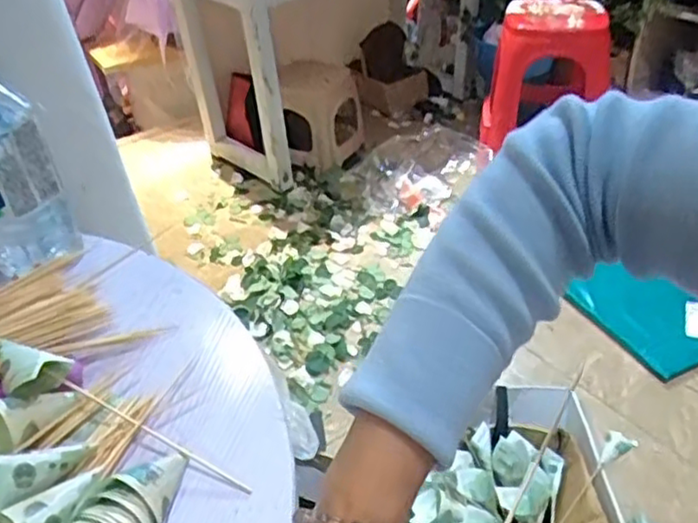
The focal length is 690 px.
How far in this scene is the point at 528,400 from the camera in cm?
113.7

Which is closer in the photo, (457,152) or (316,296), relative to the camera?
(316,296)

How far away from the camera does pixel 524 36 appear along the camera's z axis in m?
2.020

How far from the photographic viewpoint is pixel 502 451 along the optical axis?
2.791 ft

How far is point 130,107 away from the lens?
2.617 meters

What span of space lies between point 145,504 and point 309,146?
5.729 ft

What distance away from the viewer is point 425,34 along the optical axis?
248.5 cm

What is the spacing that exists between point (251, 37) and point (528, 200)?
167.8 centimetres

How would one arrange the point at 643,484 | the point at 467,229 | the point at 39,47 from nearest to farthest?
the point at 467,229
the point at 39,47
the point at 643,484

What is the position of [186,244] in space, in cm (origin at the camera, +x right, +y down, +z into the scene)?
(-43.6, -4.6, 187.0)

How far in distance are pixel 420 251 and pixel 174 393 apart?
135.1 cm

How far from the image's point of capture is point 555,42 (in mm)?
2028

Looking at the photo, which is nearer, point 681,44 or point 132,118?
point 681,44

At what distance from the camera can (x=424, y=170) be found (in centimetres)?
205.3

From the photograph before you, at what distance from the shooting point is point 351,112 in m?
2.146

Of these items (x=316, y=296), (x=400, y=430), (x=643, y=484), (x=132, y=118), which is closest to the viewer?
(x=400, y=430)

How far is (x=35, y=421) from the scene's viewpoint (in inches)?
17.87

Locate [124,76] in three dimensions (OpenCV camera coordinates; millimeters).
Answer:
(-798, -659, 2512)

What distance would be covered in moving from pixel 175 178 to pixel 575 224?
6.232 ft

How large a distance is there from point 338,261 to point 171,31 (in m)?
1.066

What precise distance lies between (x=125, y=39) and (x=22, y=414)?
221.2 centimetres

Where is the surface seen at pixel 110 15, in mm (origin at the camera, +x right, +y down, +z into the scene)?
(-806, -830, 2390)
